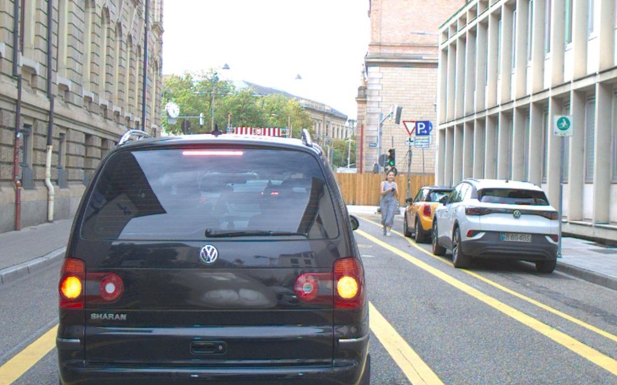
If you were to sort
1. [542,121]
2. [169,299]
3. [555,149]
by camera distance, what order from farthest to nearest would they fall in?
[542,121] > [555,149] > [169,299]

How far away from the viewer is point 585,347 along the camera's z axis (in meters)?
9.01

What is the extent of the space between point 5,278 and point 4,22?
9.36m

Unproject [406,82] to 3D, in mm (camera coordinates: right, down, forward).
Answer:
(6841, -7346, 64604)

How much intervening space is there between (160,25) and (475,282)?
37746 millimetres

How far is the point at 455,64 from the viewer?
43171mm

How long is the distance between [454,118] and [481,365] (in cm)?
3438

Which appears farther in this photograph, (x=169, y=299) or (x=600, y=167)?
(x=600, y=167)

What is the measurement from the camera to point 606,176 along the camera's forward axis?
23.7 m

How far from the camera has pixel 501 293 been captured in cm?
1328

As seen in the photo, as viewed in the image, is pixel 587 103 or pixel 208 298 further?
pixel 587 103

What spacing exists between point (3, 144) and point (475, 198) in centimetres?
1077

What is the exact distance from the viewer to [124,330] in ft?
15.4

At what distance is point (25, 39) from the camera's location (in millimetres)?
24222

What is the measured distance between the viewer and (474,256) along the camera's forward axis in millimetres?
17184

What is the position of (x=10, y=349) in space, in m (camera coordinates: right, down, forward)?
(-2.68, 1.35, 8.21)

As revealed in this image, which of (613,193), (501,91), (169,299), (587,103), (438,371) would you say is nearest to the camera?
(169,299)

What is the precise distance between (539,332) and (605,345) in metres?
0.73

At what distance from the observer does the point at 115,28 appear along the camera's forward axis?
37.0 m

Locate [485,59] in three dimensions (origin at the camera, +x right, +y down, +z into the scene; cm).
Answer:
(710, -511, 3723)

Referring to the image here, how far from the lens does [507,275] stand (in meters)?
16.0

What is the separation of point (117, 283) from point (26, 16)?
21223mm

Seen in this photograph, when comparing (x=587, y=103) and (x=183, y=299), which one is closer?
(x=183, y=299)
